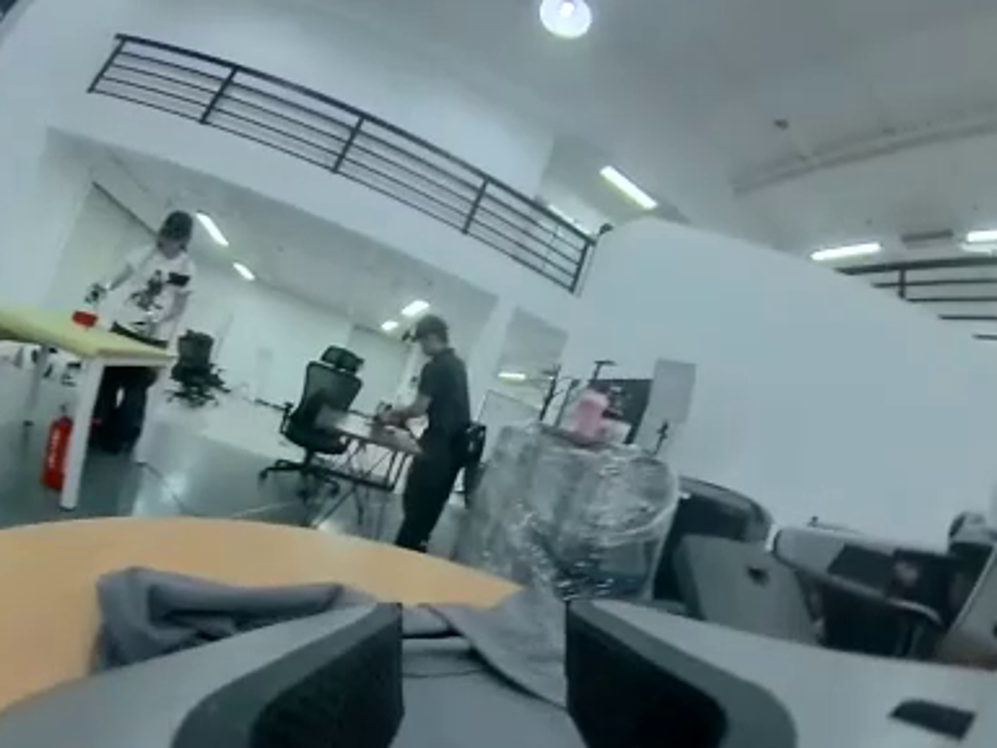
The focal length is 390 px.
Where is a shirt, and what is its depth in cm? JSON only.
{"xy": [445, 380], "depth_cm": 228.2}
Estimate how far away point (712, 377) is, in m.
2.551
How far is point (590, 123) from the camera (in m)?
4.418
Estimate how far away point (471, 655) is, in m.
0.404
